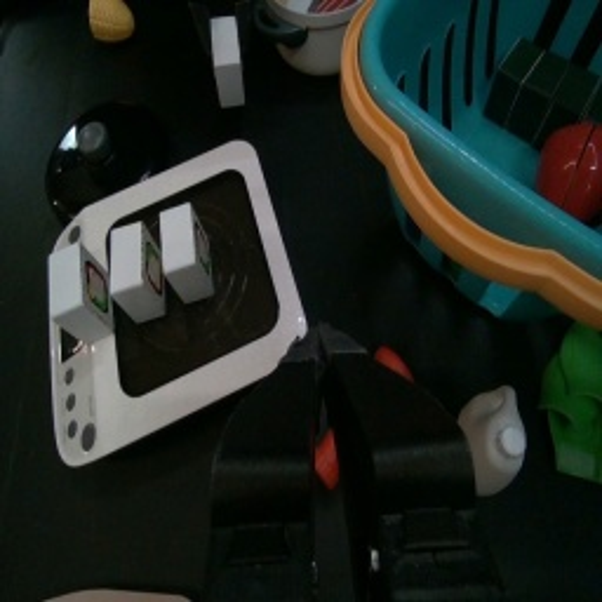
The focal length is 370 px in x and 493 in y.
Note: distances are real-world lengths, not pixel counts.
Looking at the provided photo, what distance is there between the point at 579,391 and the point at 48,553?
35.1 centimetres

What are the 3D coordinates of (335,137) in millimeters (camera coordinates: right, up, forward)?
(30, 112, 342)

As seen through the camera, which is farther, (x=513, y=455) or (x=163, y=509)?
(x=163, y=509)

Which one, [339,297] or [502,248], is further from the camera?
[339,297]

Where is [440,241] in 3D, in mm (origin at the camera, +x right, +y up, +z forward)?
(63, 20, 168)

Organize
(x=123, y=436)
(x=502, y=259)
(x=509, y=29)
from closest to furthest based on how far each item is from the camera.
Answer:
(x=502, y=259) → (x=123, y=436) → (x=509, y=29)

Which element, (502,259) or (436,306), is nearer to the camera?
(502,259)

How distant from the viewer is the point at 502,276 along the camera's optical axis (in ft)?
0.517

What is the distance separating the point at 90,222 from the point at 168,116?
12.5 cm

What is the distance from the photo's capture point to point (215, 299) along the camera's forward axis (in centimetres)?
25.9

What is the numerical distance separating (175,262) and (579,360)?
26.7cm

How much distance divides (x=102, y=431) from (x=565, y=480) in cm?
29.3

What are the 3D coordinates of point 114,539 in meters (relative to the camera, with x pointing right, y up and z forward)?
(-0.122, -0.117, 0.237)

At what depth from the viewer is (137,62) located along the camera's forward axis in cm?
39.9

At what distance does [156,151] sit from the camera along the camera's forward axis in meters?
0.322

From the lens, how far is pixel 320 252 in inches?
11.76

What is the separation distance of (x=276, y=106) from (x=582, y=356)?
0.970 feet

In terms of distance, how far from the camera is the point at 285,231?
1.010ft

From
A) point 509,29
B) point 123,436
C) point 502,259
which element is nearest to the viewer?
point 502,259

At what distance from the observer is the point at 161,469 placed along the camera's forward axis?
0.250m

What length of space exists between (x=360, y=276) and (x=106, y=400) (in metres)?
0.190

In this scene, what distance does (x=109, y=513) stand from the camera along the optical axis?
24.2cm

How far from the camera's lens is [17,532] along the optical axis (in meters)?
0.243
